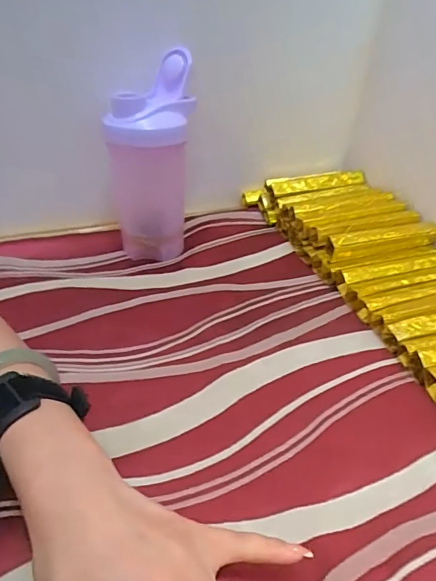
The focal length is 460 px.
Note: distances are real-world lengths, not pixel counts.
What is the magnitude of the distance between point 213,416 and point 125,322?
0.137m

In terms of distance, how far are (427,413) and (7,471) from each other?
0.290 metres

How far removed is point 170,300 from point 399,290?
0.730 feet

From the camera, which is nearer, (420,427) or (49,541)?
(49,541)

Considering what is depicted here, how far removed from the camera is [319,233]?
19.71 inches

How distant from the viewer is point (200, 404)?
349 millimetres

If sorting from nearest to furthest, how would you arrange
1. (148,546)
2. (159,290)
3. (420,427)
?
1. (148,546)
2. (420,427)
3. (159,290)

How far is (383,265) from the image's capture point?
18.59 inches

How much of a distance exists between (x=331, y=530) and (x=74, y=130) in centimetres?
37.4

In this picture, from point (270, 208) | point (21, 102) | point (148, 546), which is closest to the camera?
point (148, 546)

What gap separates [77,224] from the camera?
1.840 feet

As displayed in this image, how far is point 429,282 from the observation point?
17.35 inches

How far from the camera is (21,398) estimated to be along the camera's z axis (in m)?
0.274

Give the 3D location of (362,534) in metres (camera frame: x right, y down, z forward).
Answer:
(0.085, 0.144, 0.269)

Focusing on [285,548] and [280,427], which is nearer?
[285,548]

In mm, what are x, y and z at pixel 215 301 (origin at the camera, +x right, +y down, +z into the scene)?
(-3, 11, 458)

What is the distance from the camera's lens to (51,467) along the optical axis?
0.245 metres

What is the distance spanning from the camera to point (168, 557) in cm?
21.3

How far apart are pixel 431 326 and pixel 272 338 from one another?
13.7 centimetres

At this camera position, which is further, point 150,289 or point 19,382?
point 150,289

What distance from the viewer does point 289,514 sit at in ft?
0.910

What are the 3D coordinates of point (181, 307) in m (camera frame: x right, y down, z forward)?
(-0.036, 0.017, 0.445)

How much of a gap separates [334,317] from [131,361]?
0.197 metres
